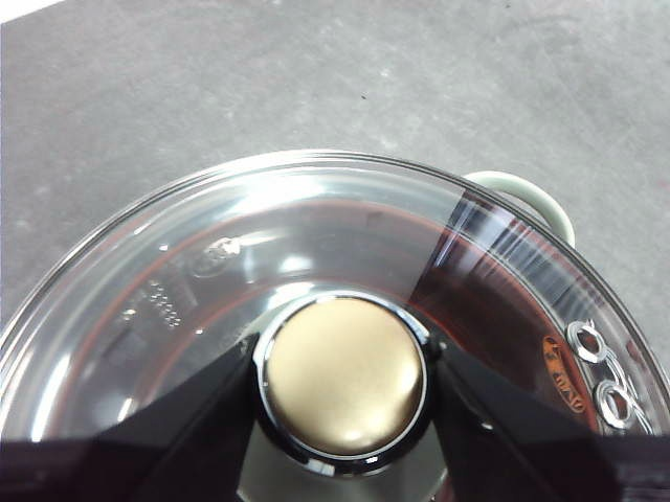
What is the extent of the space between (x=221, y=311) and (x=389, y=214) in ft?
0.273

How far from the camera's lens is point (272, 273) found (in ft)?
0.678

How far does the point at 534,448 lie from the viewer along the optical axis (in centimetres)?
7.1

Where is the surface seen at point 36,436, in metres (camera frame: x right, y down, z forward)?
(-0.109, 0.066, 0.170)

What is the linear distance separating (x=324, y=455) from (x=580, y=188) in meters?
0.387

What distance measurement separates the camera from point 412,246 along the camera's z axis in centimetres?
20.3

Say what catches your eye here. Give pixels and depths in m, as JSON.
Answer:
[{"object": "pot handle", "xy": [523, 194], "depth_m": 0.256}]

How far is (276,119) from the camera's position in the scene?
429mm

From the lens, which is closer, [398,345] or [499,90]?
[398,345]

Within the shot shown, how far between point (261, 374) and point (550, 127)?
42.2 cm

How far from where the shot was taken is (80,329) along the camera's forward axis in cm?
18.2

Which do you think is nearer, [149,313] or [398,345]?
[398,345]

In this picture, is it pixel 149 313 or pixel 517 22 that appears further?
pixel 517 22

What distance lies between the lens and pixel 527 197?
257 mm

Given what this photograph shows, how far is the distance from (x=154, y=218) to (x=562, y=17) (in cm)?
53.0

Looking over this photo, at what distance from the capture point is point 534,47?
504 millimetres

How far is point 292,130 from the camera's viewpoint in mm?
424

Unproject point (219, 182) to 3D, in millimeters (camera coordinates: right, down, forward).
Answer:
(-53, -30, 203)
